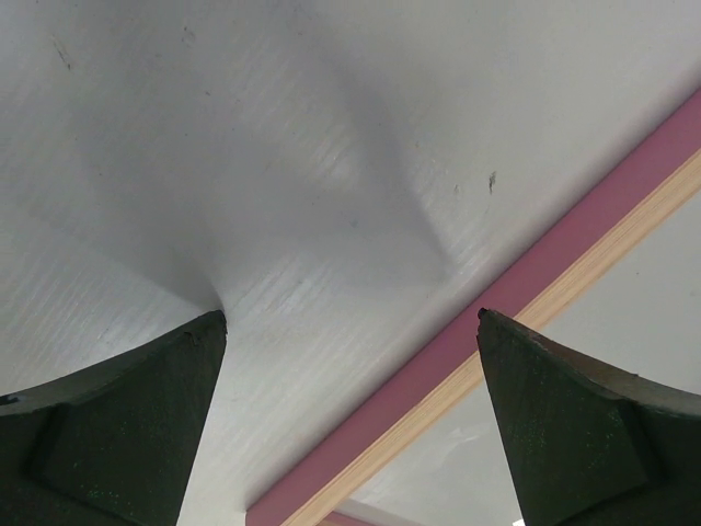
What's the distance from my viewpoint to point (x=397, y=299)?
6.3 in
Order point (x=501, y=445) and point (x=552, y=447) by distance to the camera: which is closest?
Point (x=552, y=447)
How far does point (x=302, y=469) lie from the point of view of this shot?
7.5 in
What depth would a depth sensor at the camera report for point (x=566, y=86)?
5.2 in
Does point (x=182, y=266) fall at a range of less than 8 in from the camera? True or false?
True
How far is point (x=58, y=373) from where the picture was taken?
5.7 in
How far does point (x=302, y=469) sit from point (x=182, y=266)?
4.3 in
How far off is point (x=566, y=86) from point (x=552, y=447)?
4.2 in
